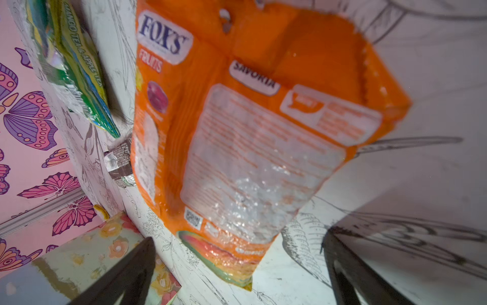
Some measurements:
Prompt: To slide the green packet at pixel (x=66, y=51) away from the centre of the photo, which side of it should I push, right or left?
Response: right

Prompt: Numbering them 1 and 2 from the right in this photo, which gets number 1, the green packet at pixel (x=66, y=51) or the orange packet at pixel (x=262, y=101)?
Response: the orange packet

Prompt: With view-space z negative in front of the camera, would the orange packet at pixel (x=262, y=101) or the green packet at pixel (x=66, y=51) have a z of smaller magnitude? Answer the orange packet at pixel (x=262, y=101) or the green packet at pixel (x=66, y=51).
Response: the orange packet

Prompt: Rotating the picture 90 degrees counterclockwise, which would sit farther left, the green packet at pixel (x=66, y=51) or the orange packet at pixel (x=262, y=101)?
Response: the green packet

